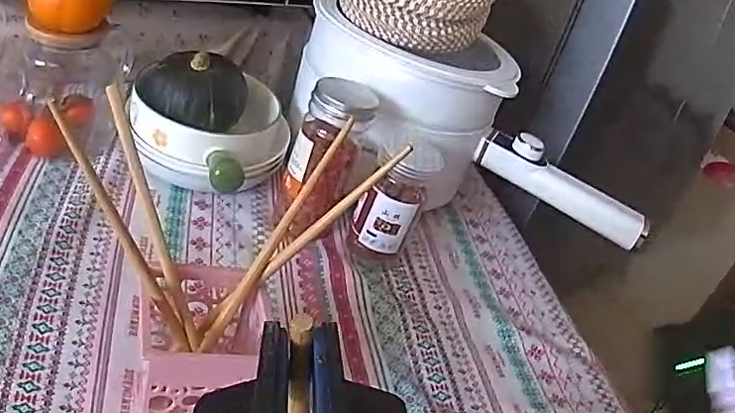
Trimming one side off the image so that the squash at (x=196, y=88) is cut out, which side goes, the right or left? Answer in JSON.
=> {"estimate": "left"}
If you counted objects on each side of the photo's vertical midline, which side's count, left or right, would leave out the squash? Answer in JSON.
=> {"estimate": "right"}
